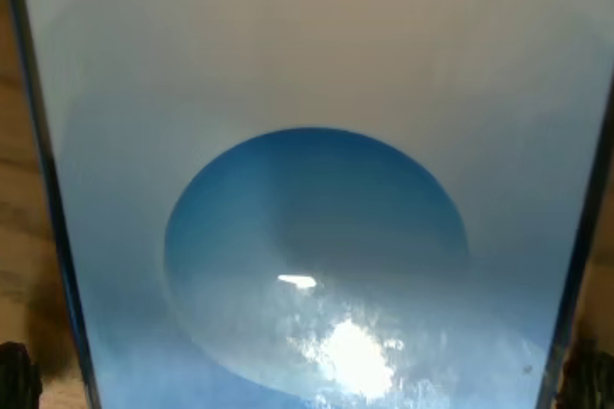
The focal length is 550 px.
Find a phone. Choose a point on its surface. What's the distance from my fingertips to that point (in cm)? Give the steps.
Where the fingertips would meet: pixel (298, 377), depth: about 9.5 cm
Phone: pixel (328, 60), depth: about 7.0 cm
Ahead = object depth - fingertip depth = 7.0 - 9.5 = -2.5 cm
Right of the fingertips: about 0.4 cm
Down from the fingertips: about -4.9 cm
Straight-line distance = sqrt(ahead^2 + right^2 + down^2) = sqrt((-2.5)^2 + 0.4^2 + (-4.9)^2) = 5.5 cm
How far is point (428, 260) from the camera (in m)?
0.08
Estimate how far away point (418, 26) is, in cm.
6.8
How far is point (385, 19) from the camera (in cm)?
6.8
